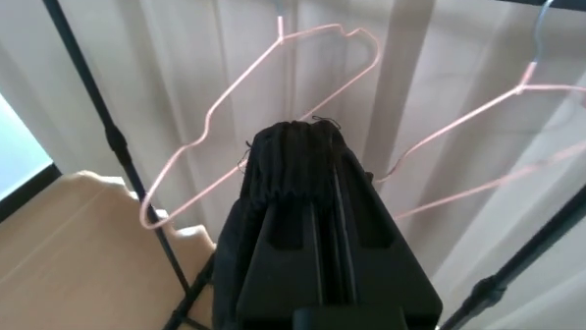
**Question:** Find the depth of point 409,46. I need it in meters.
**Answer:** The camera is 0.51 m from point 409,46.

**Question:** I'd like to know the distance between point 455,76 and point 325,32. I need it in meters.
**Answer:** 0.23 m or so.

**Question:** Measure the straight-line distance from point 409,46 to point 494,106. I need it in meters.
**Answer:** I get 0.18 m.

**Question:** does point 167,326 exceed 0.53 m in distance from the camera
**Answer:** yes

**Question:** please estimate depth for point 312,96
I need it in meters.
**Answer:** The camera is 0.63 m from point 312,96.

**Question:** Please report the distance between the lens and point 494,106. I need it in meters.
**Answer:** It's roughly 0.53 m from the lens.

